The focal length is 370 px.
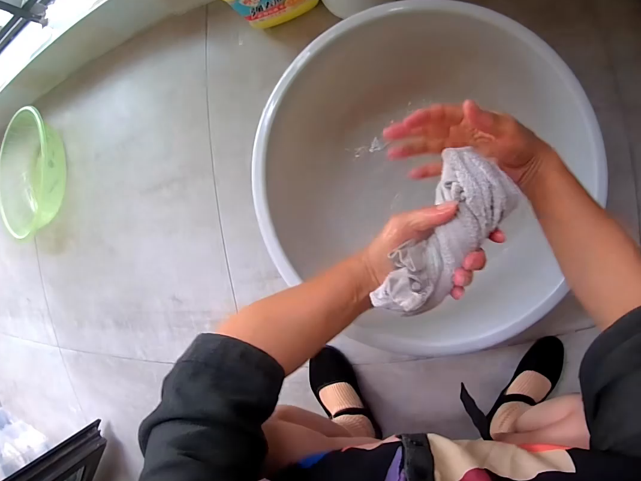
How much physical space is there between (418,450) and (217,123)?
64.1 cm

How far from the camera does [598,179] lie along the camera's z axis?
0.347 meters

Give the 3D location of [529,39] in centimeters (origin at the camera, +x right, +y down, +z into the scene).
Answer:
(24.5, -24.3, 34.4)

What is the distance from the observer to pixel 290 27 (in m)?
0.631

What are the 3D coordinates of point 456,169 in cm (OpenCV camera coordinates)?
(11.3, -5.9, 28.9)

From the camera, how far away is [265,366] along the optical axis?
308mm

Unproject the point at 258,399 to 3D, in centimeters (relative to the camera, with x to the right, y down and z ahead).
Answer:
(-5.8, 13.6, 29.6)

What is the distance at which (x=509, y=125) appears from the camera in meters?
0.270

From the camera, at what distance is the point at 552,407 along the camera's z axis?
13.19 inches

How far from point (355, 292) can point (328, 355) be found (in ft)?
1.145

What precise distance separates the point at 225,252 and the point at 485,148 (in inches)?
21.05

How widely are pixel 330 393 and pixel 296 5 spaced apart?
70.0cm

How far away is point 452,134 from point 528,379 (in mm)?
456

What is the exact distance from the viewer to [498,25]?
1.160ft

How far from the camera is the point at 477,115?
262mm

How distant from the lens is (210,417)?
0.836 feet

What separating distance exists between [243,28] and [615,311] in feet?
2.534

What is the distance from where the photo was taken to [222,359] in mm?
300
